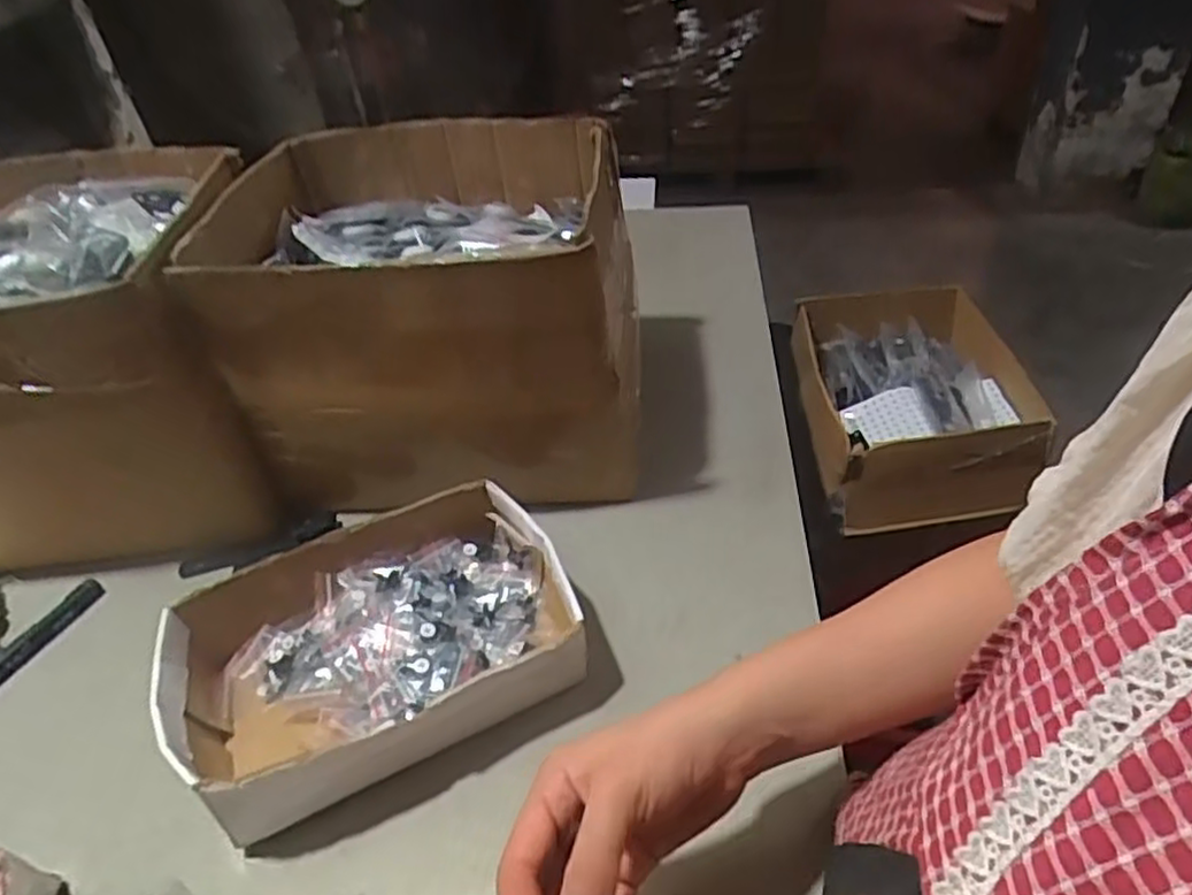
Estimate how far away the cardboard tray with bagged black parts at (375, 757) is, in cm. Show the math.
Opposite edges: (160, 750), (556, 553)
True span ≈ 30.8 cm
Span in the image = √((556 - 160)² + (750 - 553)²) = 442 px
Focal length ≈ 780 px
Distance from the camera = focal length × true span / span in the image = 780 × 30.8 / 442 = 54.4 cm
